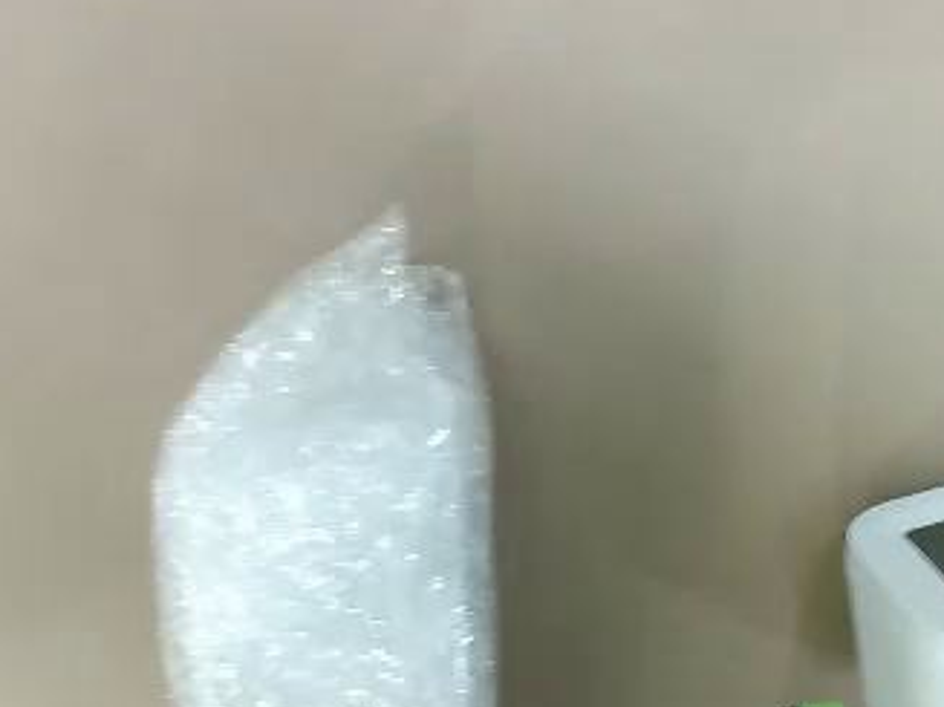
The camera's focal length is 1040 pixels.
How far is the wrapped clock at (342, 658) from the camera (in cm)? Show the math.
Physical size ≈ 5.8 cm
Edges: (166, 667), (495, 651)
Size in the image = √((495 - 166)² + (667 - 651)²) = 329 px
Distance = focal length × physical size / size in the image = 1040 × 5.8 / 329 = 18.3 cm
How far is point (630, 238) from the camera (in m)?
0.224
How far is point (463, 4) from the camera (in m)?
0.210
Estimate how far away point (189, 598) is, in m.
0.170
